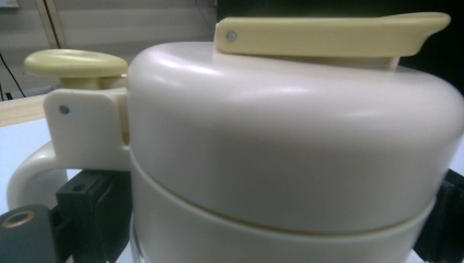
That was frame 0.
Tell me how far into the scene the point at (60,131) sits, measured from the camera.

It's roughly 6.3 cm from the lens.

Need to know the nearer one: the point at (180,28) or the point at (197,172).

The point at (197,172) is closest.

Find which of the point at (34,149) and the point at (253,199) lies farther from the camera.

My answer is the point at (34,149).

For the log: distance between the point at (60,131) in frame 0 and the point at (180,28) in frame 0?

Roughly 140.0 cm in a straight line.

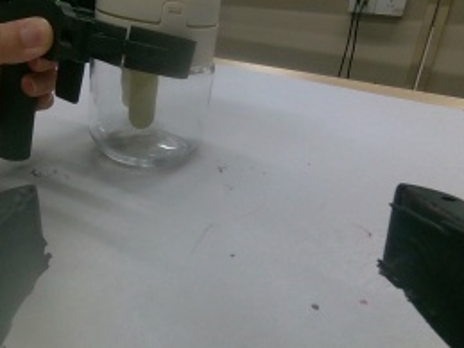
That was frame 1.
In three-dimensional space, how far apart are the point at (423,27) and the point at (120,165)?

They're about 136.9 cm apart.

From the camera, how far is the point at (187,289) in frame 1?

17.9 cm, roughly.

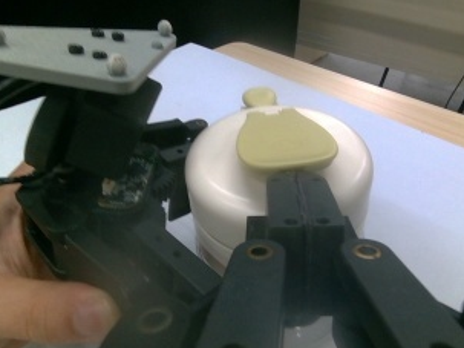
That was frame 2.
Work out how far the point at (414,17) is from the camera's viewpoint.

Roughly 120.3 cm from the viewpoint.

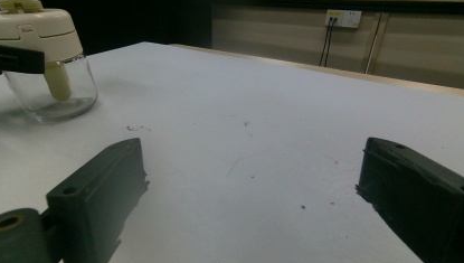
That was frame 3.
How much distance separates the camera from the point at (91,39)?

Approximately 84.7 cm.

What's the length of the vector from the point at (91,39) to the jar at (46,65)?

~70.6 cm

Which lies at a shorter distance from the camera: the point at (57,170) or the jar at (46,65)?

The closer one is the point at (57,170).

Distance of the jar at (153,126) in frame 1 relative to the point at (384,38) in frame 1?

Somewhere around 136.3 cm.

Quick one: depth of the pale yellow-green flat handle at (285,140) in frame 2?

11.3 cm, roughly.

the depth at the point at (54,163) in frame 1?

Close to 27.2 cm.

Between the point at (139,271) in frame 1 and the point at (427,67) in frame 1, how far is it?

That's roughly 145.8 cm.

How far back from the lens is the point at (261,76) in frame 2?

Approximately 45.0 cm.

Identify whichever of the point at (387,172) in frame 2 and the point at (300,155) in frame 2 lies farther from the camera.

The point at (387,172) in frame 2 is further.

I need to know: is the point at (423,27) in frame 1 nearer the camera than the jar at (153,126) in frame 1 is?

no

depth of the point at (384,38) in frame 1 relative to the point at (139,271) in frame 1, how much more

The gap is 122.5 cm.

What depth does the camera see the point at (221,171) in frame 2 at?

Estimated at 12.2 cm.

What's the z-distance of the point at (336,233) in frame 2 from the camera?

Close to 7.4 cm.

